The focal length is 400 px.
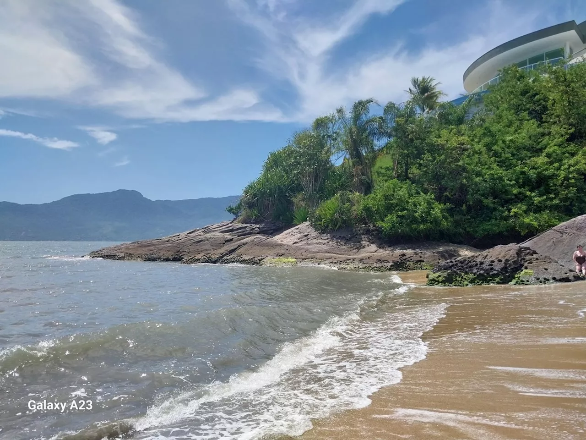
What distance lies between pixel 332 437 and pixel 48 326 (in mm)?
6628

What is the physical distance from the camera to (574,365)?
4.27 meters

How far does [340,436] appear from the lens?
3.12m

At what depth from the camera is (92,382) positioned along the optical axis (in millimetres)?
4719

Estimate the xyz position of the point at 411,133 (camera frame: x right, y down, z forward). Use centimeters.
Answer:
(771, -563, 2583)

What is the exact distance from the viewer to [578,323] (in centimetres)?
611

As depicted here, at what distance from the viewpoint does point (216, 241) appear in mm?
31438

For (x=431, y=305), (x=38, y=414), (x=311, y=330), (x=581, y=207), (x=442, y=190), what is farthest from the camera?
(x=442, y=190)

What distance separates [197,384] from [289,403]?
1326 millimetres

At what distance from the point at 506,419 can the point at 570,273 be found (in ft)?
33.9

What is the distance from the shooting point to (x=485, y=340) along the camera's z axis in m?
5.72

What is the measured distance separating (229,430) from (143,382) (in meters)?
1.81

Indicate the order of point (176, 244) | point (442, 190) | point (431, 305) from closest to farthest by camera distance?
point (431, 305) < point (442, 190) < point (176, 244)

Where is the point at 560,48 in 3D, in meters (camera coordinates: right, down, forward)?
(22.03, -14.10, 32.81)

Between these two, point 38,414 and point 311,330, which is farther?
point 311,330

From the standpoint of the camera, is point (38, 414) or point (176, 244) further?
point (176, 244)

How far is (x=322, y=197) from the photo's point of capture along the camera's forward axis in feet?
103

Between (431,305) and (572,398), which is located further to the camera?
(431,305)

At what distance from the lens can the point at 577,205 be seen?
2064 cm

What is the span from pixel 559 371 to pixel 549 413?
1.21 m

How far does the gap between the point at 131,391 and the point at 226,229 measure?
95.5 ft

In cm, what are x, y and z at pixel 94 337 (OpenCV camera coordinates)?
(-317, 188, 636)

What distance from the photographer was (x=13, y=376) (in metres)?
4.86
